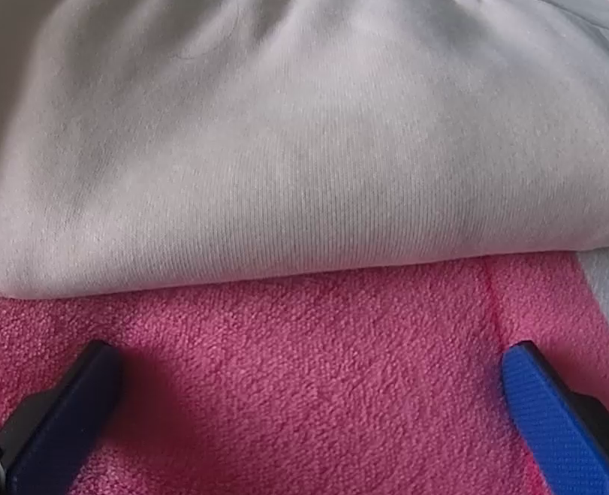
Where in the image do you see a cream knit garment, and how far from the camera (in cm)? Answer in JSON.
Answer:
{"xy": [290, 136], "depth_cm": 10.1}

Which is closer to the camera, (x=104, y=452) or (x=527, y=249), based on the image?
(x=104, y=452)

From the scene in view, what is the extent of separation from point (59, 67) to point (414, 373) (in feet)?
0.42

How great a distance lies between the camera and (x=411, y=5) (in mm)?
128

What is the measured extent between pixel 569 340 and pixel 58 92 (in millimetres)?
156

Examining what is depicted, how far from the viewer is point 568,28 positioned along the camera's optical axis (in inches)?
5.24

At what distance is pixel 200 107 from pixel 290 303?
0.177ft

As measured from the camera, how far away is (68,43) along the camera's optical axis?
11.7 cm

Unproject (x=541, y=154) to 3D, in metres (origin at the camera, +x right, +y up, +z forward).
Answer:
(0.058, 0.022, 0.100)

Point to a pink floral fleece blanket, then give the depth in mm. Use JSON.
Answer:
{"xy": [305, 467], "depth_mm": 91}

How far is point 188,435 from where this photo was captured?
0.09 m

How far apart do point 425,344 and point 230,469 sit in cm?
5.4

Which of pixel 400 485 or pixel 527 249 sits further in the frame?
pixel 527 249

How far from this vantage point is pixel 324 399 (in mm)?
100

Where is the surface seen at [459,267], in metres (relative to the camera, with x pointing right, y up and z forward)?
(0.042, -0.006, 0.121)

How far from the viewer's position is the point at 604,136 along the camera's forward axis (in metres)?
0.10

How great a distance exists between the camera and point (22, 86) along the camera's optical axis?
0.367 feet

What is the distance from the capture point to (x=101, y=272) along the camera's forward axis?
9.9 cm
